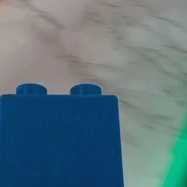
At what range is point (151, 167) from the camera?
0.238m

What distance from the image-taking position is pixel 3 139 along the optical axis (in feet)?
0.238

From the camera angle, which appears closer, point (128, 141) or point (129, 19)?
point (128, 141)

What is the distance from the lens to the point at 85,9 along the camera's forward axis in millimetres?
314

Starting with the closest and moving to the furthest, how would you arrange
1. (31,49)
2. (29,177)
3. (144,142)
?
(29,177), (144,142), (31,49)

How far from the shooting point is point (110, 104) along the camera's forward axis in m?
0.079

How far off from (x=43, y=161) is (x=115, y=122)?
0.068 feet

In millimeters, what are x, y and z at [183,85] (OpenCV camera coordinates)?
(77, -6, 266)

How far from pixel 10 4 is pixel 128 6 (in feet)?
0.424

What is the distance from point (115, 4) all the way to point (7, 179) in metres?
0.272

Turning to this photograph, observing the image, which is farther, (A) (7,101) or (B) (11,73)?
(B) (11,73)

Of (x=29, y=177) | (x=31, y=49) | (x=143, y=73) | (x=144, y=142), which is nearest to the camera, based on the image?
(x=29, y=177)

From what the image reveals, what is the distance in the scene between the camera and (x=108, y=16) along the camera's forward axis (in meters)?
0.307

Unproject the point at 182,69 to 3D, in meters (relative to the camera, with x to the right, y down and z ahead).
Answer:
(0.077, -0.021, 0.274)

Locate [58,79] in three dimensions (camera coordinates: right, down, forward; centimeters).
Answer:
(-3.3, -1.3, 28.0)

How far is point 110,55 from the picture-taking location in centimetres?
28.6

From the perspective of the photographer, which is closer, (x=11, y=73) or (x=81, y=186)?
(x=81, y=186)

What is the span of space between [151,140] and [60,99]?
0.598ft

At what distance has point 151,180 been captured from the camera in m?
0.234

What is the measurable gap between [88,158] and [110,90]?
0.199 m

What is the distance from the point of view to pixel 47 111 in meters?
0.076

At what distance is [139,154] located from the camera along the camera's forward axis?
9.58 inches

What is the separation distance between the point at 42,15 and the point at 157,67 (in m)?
0.133
